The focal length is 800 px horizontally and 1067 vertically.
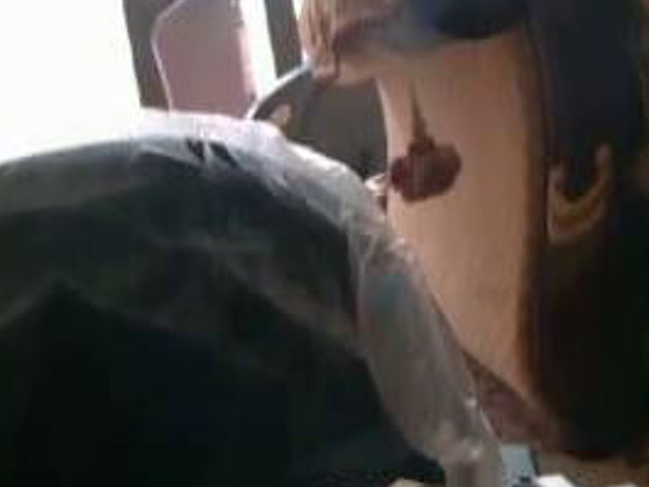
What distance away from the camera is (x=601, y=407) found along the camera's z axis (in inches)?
40.71

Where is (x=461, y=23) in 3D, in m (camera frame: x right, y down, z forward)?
(0.172, -0.209, 0.993)

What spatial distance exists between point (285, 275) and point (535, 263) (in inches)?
33.22

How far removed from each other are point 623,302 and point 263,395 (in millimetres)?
892

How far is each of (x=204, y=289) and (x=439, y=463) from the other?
7.8cm

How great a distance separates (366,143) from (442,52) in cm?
149.5

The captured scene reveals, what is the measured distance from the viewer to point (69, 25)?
3.42 metres

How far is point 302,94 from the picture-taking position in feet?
8.46

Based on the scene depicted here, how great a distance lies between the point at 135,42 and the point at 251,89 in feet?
1.90

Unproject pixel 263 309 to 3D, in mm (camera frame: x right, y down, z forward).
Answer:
(-17, 14, 232)

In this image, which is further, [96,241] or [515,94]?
[515,94]

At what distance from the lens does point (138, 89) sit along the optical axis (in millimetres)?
3241

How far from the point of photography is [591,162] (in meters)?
1.00

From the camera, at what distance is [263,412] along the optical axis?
231 millimetres

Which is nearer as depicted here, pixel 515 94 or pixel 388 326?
pixel 388 326

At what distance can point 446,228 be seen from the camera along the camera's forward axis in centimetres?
131.9

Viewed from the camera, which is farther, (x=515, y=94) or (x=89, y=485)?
(x=515, y=94)

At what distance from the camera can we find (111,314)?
0.23 metres

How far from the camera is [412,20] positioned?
97.5 cm

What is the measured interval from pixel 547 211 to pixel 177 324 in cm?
84.5

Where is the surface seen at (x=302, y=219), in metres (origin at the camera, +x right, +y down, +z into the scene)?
(-0.006, -0.005, 0.232)
